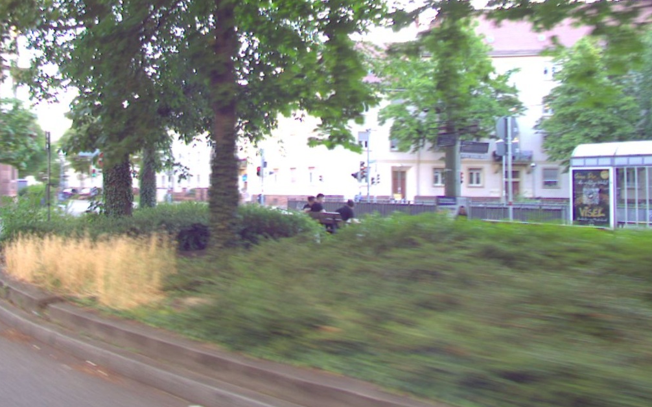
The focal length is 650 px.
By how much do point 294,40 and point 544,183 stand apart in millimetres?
50450

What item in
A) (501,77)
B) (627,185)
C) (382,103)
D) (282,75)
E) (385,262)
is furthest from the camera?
(627,185)

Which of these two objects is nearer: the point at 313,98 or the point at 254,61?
the point at 313,98

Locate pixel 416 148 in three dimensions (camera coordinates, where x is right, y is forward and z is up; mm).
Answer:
(7120, 53037, 4327)

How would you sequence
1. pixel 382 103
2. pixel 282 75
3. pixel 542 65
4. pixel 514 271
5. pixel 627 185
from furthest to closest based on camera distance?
pixel 542 65 > pixel 627 185 > pixel 282 75 > pixel 382 103 > pixel 514 271

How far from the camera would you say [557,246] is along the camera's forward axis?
7779 millimetres

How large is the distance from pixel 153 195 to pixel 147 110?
13.7 m

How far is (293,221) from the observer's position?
13504mm

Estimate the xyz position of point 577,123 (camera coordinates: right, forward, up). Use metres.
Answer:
(15.67, 42.93, 4.98)

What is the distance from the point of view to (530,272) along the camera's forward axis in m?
7.39

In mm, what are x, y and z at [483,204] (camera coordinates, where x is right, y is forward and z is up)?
(13328, 58127, 5)

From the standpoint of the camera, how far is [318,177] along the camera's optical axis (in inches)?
2204

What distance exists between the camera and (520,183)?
58151mm

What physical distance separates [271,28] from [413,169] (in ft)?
155

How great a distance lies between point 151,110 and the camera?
10399 millimetres

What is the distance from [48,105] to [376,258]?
11965 mm

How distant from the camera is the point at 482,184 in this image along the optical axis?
2291 inches

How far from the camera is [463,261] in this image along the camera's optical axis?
7700 millimetres

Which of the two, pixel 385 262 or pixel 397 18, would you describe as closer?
pixel 385 262

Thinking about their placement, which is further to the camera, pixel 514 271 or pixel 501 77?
pixel 501 77

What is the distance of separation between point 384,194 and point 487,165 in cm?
935

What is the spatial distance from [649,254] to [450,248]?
2239mm

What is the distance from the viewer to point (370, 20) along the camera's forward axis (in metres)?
12.2
